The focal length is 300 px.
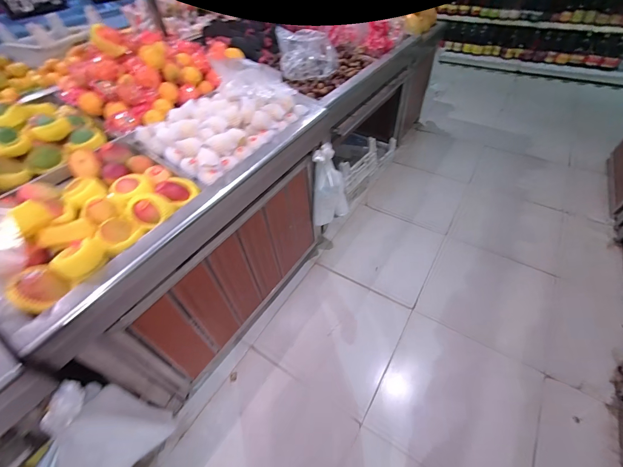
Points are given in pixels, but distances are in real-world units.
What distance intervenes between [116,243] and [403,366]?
1210 mm

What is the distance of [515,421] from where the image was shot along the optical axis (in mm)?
1148

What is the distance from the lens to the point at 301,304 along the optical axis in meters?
1.548

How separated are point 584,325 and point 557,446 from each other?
579mm

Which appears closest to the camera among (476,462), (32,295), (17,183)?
(32,295)

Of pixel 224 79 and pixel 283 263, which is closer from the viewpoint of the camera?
pixel 224 79

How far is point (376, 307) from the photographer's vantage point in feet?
4.928

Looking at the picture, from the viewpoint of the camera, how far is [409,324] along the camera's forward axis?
1.444m

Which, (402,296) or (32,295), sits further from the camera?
(402,296)

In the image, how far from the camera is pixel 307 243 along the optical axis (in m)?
1.586

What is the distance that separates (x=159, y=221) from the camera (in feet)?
2.716

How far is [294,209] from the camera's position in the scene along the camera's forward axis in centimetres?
135.0

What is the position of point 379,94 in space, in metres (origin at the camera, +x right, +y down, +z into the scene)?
(0.396, -0.805, 1.712)

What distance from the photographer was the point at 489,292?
1.487m

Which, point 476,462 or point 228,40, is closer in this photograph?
point 476,462

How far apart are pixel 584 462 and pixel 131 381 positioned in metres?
1.625

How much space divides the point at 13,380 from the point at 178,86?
3.651ft

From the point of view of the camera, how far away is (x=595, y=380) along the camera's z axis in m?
1.236

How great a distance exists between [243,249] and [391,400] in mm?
883

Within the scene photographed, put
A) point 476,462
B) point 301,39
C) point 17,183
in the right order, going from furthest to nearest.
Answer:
1. point 301,39
2. point 476,462
3. point 17,183

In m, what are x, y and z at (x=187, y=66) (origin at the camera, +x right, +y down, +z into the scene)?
(-0.522, -0.706, 1.249)

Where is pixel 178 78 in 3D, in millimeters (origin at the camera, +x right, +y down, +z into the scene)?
(-547, -642, 1219)

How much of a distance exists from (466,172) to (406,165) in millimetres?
435
